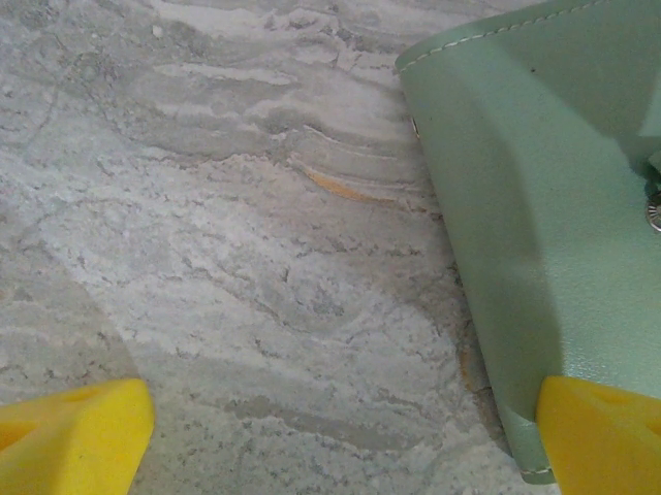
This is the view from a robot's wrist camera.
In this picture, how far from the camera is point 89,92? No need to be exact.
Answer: Around 97 mm.
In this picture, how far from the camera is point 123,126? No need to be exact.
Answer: Around 97 mm.
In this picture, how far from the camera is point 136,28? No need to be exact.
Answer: Around 99 mm.
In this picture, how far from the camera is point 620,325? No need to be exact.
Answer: Around 89 mm.
